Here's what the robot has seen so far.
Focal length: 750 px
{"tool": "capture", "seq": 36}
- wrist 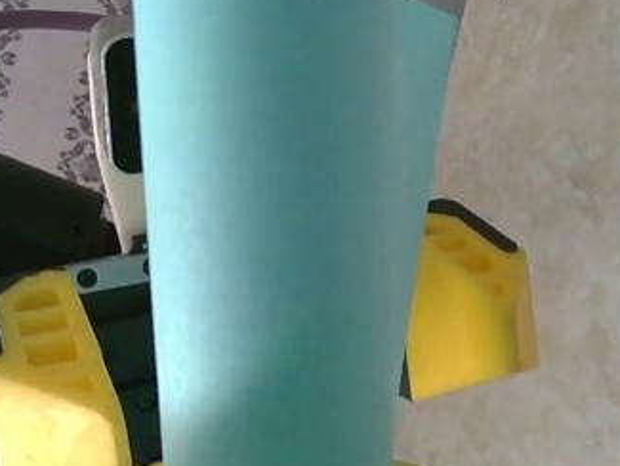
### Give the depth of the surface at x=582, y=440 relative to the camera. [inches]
17.9 in from the camera.

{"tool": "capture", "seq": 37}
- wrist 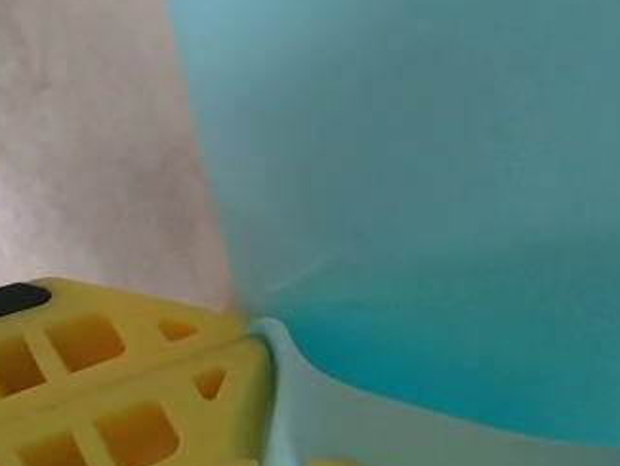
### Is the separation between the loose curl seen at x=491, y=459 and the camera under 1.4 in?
no

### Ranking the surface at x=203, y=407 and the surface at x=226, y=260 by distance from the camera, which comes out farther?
I'd go with the surface at x=226, y=260.

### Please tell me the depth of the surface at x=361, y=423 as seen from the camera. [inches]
3.7 in from the camera.

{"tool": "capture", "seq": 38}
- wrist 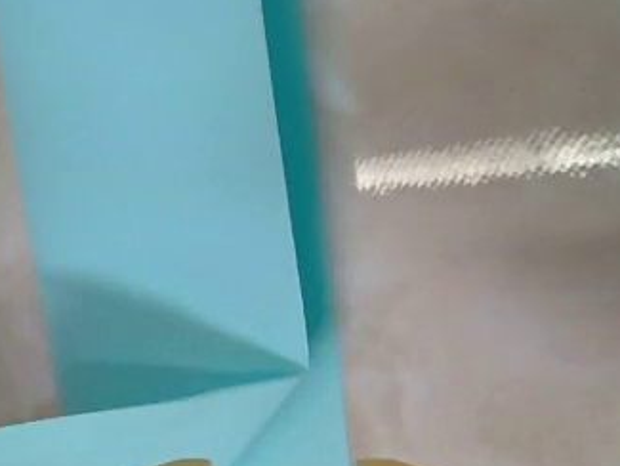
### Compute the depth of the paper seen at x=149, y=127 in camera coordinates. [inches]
Maybe 6.4 in.

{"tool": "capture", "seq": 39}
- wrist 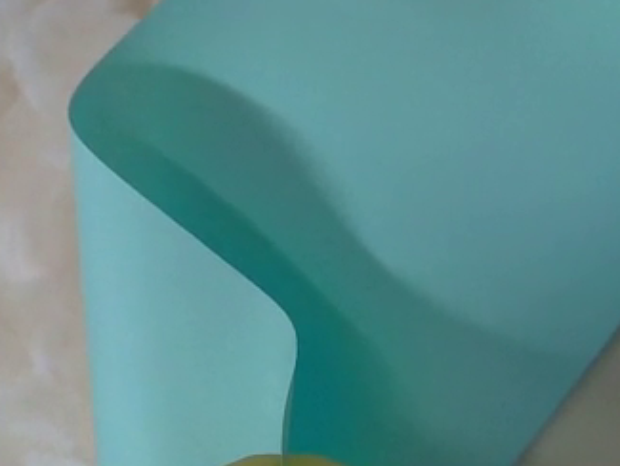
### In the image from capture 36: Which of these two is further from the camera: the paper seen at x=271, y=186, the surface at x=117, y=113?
The surface at x=117, y=113 is further.

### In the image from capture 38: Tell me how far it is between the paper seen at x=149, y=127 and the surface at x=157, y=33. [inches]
Straight line: 0.8 in.

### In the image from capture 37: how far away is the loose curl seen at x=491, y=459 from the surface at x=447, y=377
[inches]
About 0.8 in, straight-line.

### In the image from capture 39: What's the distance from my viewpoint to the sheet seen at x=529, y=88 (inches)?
Roughly 4.4 in.

